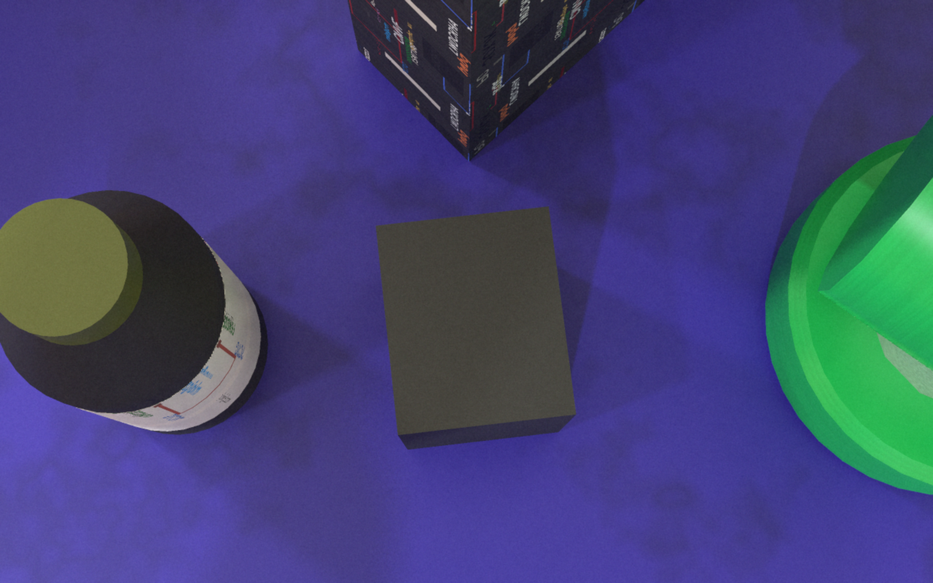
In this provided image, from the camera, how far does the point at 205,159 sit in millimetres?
394

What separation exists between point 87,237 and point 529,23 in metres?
0.125

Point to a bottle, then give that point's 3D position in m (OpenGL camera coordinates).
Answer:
[127,313], at (-0.074, -0.005, -0.276)

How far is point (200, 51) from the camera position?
0.401m

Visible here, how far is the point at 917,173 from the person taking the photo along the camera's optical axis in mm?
289

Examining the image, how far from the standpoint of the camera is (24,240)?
0.267m

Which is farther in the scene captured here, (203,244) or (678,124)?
(678,124)

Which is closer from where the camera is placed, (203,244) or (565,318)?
(203,244)

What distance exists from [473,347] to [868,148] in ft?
0.514

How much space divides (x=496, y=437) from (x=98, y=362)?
12.9 centimetres

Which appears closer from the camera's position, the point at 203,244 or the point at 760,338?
the point at 203,244

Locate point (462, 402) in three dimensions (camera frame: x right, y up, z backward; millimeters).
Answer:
(-1, -28, -320)

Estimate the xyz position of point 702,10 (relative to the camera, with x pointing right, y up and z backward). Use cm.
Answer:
(7.6, 9.1, -40.4)

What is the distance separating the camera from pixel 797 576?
14.62 inches

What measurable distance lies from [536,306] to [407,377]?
3.8 cm

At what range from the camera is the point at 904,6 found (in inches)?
15.95

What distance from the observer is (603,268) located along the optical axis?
1.275 ft

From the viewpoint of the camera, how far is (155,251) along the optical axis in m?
0.288
